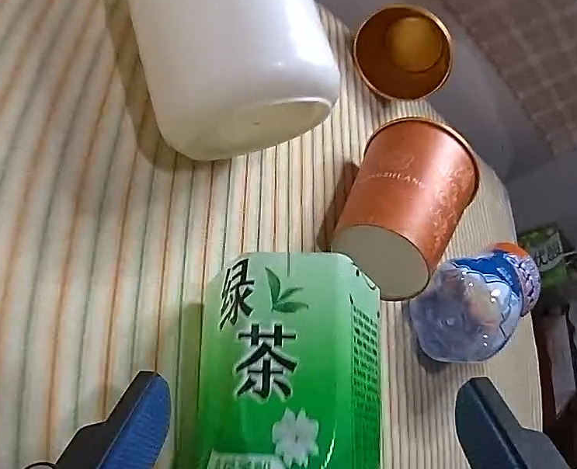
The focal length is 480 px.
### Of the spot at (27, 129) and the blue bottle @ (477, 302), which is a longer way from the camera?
The blue bottle @ (477, 302).

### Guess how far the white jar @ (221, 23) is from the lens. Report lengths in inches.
5.8 in.

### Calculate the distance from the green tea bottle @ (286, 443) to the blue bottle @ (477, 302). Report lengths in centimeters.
17.0 cm.

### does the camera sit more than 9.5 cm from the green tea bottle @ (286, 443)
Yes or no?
Yes.

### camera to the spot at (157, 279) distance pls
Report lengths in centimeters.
16.6 cm.

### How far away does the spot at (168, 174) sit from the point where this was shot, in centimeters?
18.3 cm.

